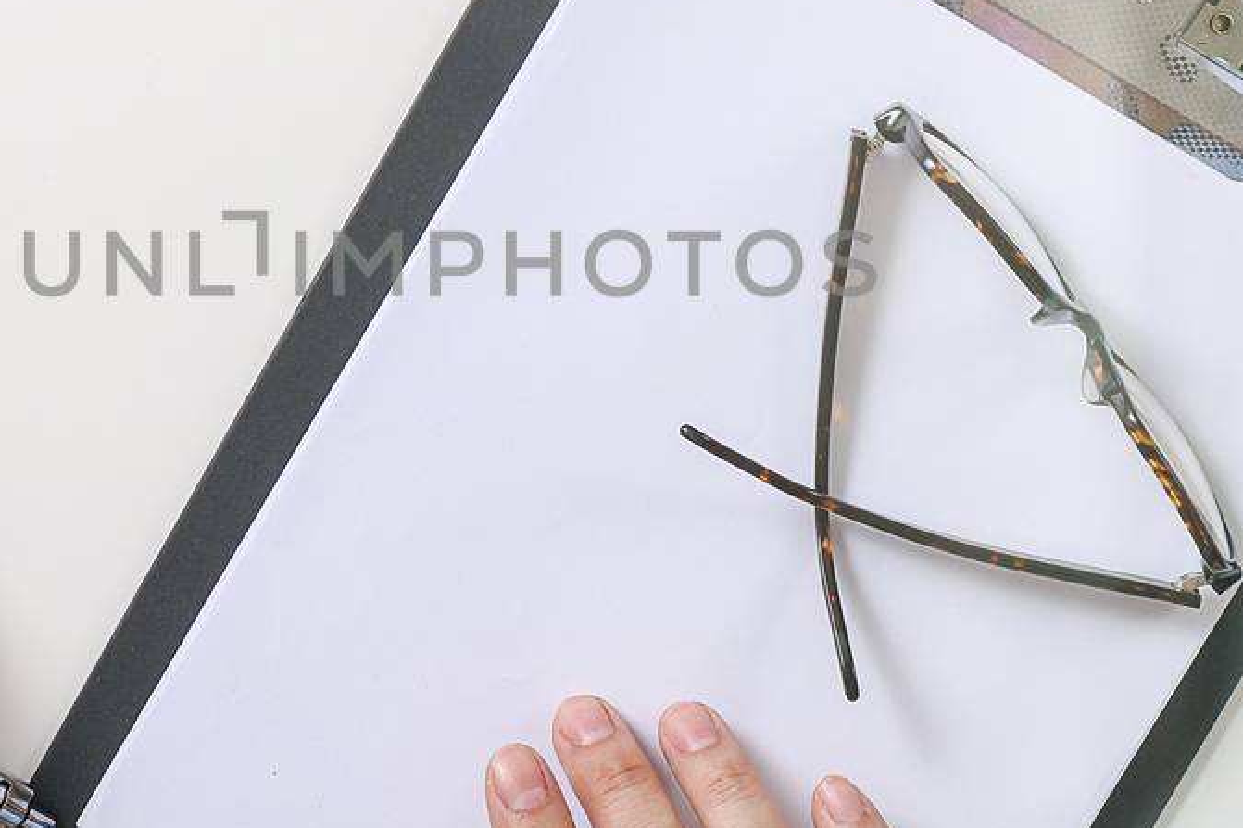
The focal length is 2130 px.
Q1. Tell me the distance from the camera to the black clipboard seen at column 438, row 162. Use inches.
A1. about 20.1 inches

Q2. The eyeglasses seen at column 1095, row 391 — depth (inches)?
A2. about 19.8 inches

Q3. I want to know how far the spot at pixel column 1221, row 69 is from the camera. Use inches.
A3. about 19.8 inches

